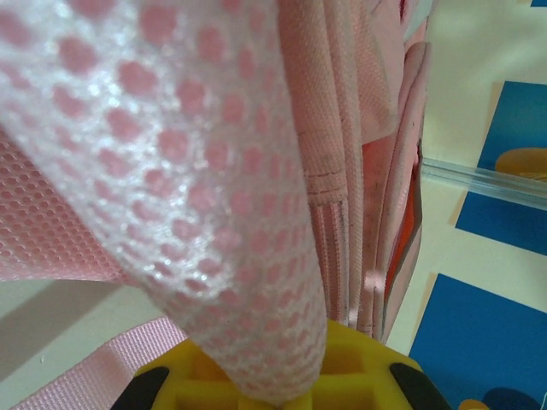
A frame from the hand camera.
Estimate the true distance between the spot at <433, 186> and the spot at <482, 309>.
=> About 11.4 inches.
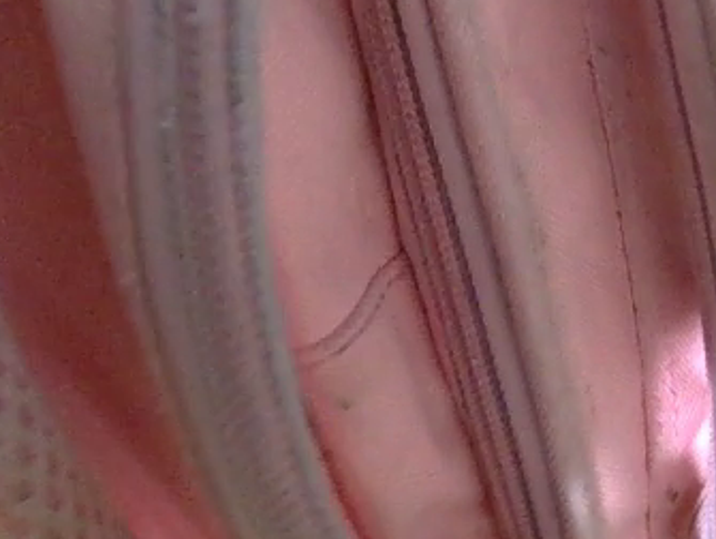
Estimate the true distance between the spot at <484, 270> and the spot at <22, 313>.
=> About 1.8 inches.
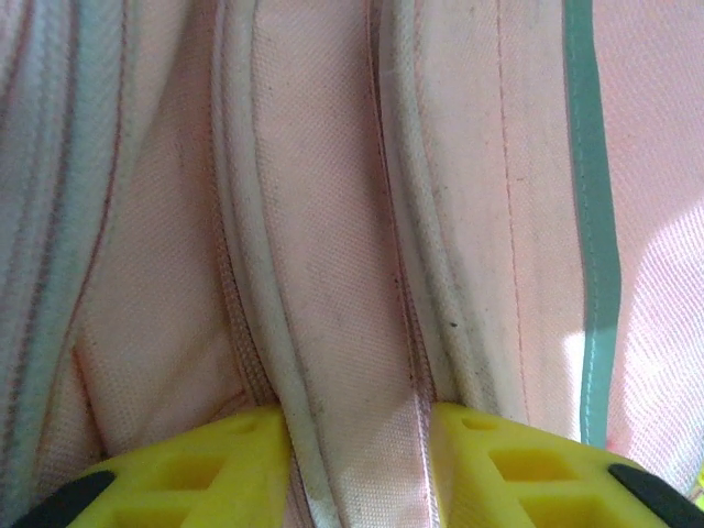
Estimate the true distance between the spot at <376, 459> and the spot at <337, 107>.
=> About 2.9 inches.
